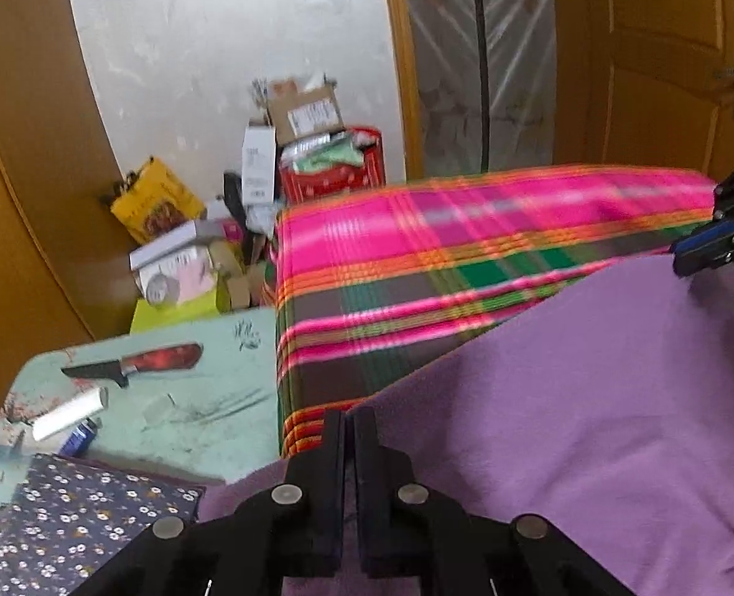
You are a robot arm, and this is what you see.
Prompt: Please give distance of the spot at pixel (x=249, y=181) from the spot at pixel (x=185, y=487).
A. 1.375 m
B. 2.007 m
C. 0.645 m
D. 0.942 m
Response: D

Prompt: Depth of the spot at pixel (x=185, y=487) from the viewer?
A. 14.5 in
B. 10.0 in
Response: B

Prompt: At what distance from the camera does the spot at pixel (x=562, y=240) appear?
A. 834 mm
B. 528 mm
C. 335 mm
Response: C

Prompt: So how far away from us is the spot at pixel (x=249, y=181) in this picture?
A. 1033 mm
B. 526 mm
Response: A

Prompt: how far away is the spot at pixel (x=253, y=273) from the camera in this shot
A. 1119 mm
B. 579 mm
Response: A

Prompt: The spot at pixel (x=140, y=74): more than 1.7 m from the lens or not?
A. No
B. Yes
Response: A

